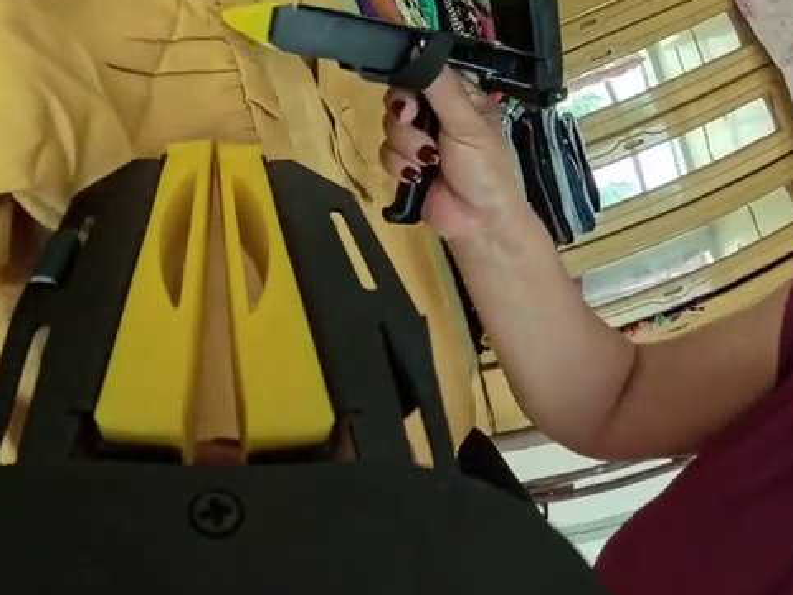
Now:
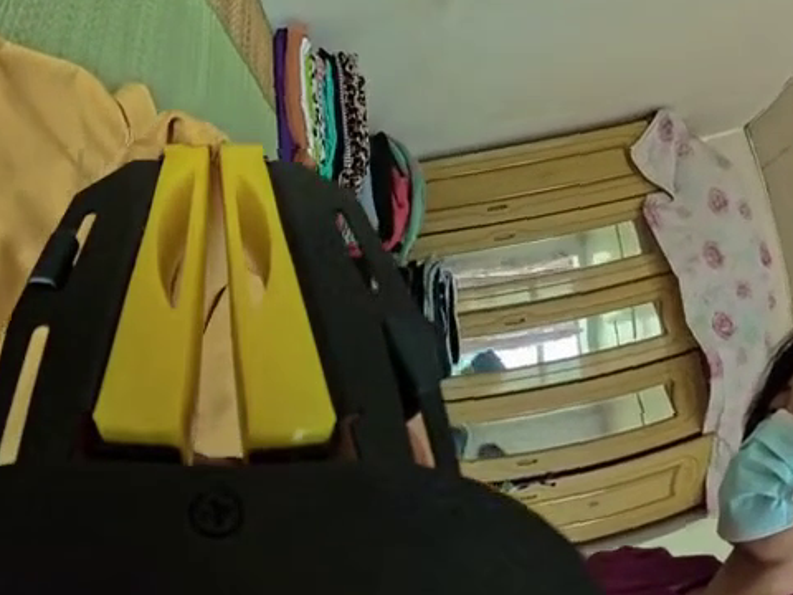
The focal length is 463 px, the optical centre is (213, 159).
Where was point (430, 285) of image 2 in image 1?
[552, 131]
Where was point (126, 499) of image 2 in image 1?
on the gripper
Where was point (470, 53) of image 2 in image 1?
out of view
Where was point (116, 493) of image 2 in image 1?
on the gripper
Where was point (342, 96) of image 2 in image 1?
out of view
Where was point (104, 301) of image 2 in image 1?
on the gripper
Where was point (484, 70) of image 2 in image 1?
out of view
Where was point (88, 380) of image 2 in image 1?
on the gripper
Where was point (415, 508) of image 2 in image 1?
on the gripper
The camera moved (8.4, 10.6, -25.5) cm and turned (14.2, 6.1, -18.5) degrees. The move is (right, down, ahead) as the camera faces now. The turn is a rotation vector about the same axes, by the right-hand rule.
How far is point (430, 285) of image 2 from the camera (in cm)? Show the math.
In image 1: (552, 131)
Lens distortion: too large to triangulate
Depth by eye ≈ 161.6 cm
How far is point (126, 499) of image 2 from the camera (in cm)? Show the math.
In image 1: it moves with the camera, so can't triangulate
Depth by eye ≈ 4.8 cm
